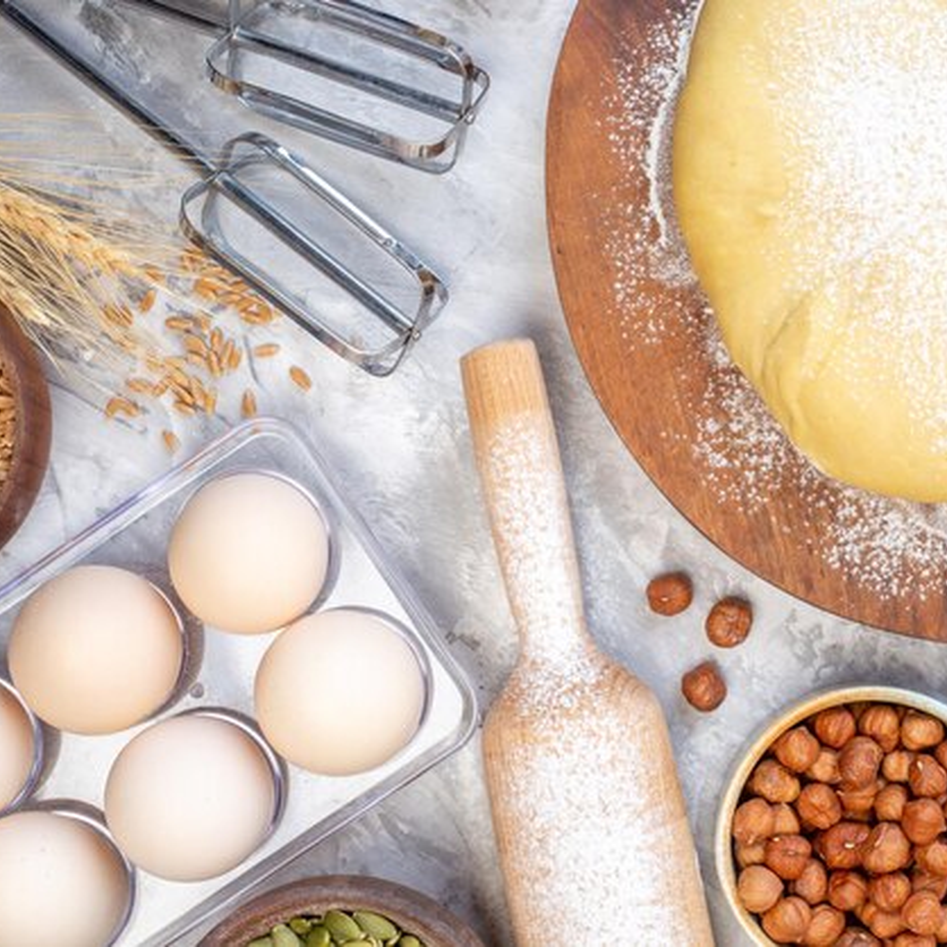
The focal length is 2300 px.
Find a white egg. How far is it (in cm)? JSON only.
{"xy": [96, 651], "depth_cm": 59.2}
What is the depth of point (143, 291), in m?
0.646
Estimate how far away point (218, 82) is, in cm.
61.8
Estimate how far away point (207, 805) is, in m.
0.596
